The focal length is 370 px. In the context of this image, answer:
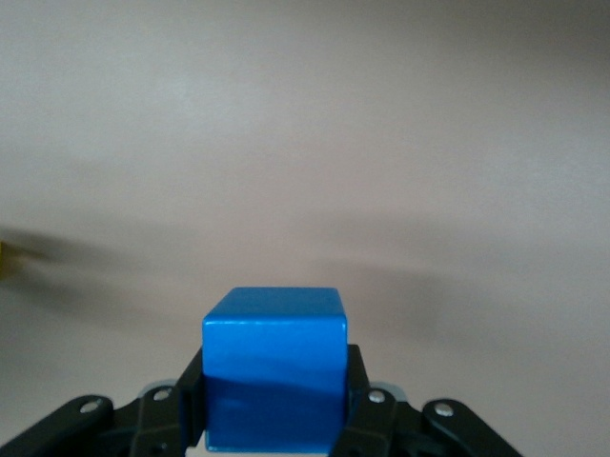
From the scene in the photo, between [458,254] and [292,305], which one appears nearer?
[292,305]

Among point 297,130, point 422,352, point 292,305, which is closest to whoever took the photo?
point 292,305

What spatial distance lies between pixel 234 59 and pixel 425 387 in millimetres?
405

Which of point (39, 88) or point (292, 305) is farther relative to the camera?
point (39, 88)

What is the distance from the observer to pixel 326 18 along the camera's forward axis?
0.35 m

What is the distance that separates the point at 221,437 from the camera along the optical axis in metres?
0.13

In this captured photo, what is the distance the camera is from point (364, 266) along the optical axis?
391 millimetres

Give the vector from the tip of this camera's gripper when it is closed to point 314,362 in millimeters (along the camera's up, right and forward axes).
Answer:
(13, 13, -35)

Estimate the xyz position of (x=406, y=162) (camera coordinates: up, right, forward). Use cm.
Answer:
(6.8, 9.9, 36.9)

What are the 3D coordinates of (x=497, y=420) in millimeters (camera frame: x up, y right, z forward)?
(-218, 216, 417)

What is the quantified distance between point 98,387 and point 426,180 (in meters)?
0.44

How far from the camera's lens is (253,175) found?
379mm

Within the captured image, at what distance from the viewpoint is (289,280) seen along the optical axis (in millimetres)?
398

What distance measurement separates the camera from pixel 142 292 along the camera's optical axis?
16.14 inches

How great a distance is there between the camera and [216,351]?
130mm

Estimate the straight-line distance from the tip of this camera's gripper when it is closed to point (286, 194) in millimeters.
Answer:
238

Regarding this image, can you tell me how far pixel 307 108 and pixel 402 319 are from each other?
244 mm

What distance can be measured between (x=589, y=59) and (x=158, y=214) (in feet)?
1.48

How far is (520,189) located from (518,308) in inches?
5.02

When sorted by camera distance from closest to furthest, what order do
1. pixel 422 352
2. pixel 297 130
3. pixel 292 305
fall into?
pixel 292 305, pixel 297 130, pixel 422 352

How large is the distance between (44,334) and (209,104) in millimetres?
329

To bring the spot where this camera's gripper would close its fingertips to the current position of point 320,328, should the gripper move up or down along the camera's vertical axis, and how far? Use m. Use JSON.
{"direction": "up", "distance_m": 0.025}

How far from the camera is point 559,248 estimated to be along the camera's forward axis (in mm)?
377

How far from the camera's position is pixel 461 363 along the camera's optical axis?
1.332ft

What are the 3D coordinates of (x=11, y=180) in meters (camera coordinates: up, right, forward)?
(0.054, -0.318, 0.394)

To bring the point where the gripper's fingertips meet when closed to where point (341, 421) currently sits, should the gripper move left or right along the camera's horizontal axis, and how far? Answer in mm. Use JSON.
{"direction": "right", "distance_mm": 23}
